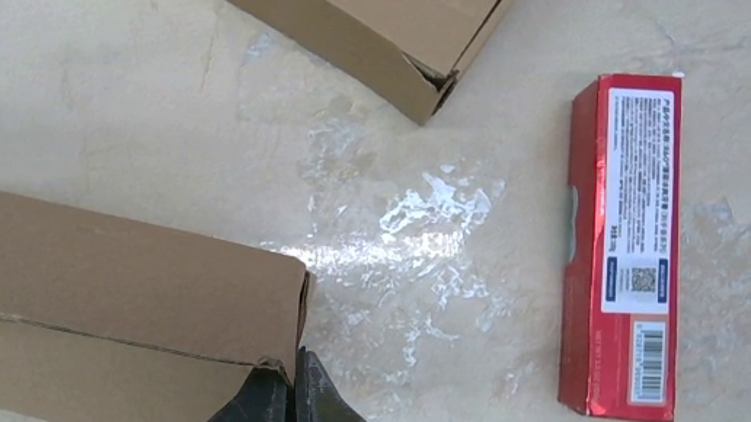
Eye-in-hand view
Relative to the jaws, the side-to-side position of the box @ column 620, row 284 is 17.4 centimeters right.
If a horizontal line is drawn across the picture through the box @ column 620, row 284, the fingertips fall below it.
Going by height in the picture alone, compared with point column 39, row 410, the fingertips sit higher.
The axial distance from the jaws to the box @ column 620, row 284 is 11.7 centimeters.
